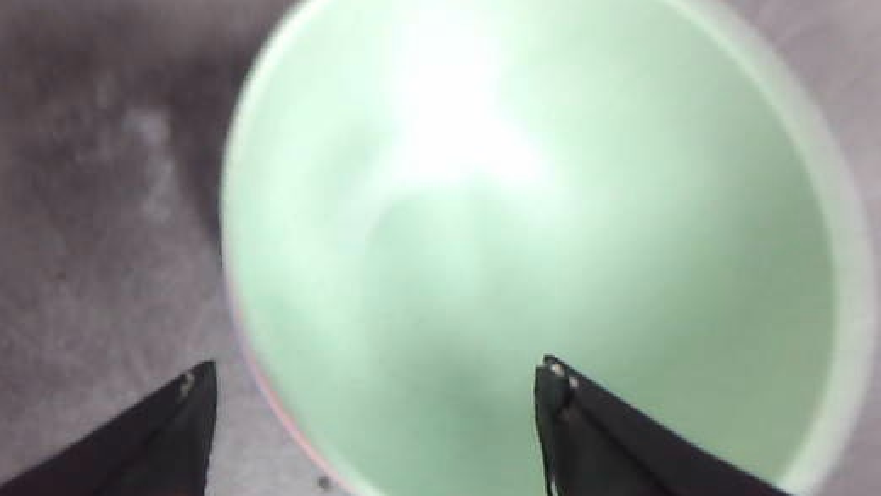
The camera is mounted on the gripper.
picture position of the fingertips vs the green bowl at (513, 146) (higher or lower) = lower
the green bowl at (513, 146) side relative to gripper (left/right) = right
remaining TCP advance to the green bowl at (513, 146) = 14.8 cm
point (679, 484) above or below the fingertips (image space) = below
